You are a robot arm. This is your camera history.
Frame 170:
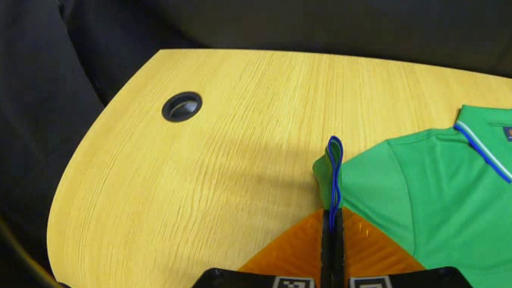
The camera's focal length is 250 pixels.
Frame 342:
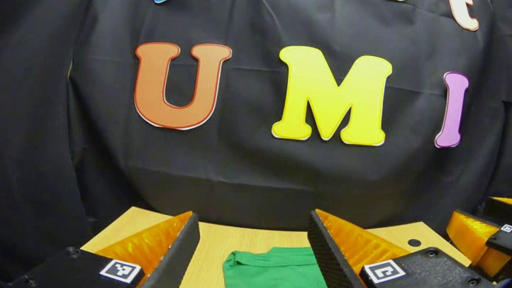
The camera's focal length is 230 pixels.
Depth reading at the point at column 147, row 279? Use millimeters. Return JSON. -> {"answer_mm": 69}
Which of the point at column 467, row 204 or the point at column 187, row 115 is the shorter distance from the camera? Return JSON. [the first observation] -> {"answer": "point at column 467, row 204"}
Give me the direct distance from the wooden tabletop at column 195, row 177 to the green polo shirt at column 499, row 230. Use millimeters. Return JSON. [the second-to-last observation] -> {"answer_mm": 287}
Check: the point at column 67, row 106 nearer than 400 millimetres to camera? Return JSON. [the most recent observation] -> {"answer": false}
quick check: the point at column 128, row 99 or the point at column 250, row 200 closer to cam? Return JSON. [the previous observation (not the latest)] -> {"answer": "point at column 250, row 200"}
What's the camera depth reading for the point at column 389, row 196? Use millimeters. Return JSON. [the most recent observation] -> {"answer_mm": 644}
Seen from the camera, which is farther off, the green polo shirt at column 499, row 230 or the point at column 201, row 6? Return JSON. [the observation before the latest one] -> {"answer": "point at column 201, row 6"}
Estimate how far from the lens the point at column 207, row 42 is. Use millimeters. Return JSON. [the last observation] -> {"answer_mm": 609}
